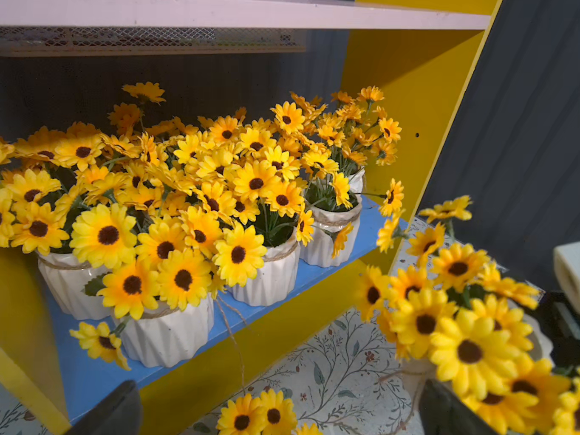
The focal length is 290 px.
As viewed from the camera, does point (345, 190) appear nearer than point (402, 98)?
Yes

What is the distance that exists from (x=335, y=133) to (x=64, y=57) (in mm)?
371

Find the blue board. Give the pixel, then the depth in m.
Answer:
(91, 374), 0.244 m

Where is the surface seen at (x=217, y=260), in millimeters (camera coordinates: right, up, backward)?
(-46, -26, -178)

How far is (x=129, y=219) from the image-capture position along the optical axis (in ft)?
0.550

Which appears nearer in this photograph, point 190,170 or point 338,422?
point 190,170

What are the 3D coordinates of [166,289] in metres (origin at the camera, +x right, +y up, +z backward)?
(-0.079, -0.043, -0.177)

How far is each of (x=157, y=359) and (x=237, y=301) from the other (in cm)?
9.9

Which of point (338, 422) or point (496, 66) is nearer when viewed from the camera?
point (338, 422)

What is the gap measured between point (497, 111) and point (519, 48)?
108 mm

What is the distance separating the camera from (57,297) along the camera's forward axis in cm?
26.7

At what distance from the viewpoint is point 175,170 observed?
27.6cm

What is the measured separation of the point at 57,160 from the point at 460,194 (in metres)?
0.805

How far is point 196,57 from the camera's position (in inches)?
19.18

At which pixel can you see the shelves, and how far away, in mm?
(391, 79), 441 mm

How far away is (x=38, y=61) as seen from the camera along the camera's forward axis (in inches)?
14.29

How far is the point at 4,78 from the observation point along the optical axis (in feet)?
1.147

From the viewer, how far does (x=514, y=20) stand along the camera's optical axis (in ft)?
1.906

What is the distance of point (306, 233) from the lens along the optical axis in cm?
26.5
